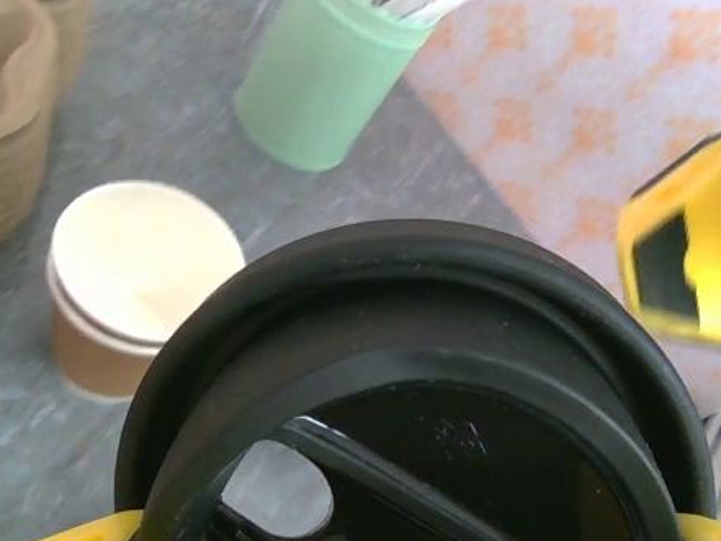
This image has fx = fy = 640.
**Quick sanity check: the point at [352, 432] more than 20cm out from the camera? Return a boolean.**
false

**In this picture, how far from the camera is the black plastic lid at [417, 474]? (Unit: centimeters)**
Maybe 8.1cm.

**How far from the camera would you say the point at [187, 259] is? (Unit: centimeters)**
The camera is 31.9cm from the point at [187, 259].

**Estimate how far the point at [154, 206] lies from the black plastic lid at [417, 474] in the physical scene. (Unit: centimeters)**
It's about 27.4cm.

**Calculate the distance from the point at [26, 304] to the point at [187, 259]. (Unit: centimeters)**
That's roughly 12.4cm.

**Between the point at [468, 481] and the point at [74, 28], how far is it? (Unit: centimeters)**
I get 38.3cm.

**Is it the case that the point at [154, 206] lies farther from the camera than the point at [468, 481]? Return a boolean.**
true

